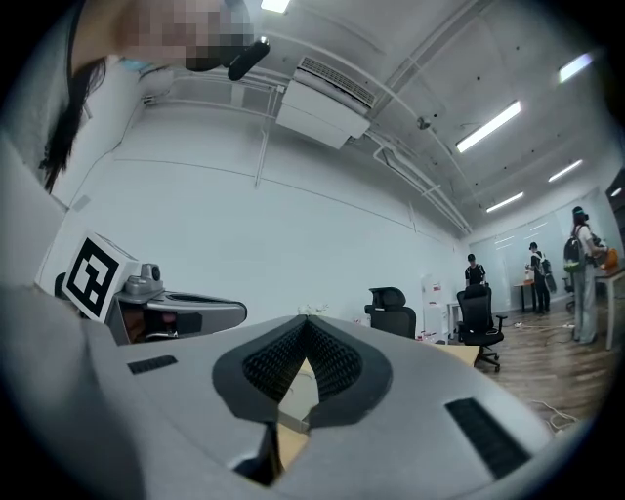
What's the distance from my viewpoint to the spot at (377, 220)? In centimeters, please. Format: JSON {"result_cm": 185.9}
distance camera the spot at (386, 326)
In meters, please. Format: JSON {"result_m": 1.012}
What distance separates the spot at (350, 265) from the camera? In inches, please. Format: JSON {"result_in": 56.4}
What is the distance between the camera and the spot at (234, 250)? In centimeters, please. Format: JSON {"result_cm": 102.6}
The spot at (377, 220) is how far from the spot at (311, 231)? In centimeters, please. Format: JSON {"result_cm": 104.7}
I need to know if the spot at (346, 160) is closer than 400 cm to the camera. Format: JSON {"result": true}
